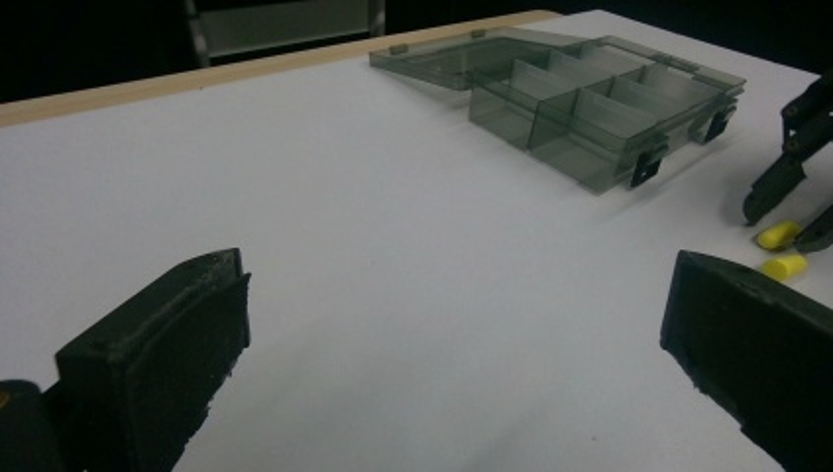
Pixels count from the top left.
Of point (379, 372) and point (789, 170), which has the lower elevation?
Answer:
Point (379, 372)
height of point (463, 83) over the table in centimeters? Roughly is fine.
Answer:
3 centimetres
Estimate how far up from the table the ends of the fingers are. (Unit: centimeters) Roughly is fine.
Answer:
8 centimetres
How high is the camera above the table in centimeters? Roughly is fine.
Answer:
17 centimetres
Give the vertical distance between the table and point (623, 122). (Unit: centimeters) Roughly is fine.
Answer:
3 centimetres
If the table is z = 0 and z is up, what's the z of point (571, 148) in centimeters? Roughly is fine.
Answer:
2 centimetres
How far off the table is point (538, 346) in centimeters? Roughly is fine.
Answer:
0 centimetres
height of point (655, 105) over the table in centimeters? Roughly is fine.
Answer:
3 centimetres
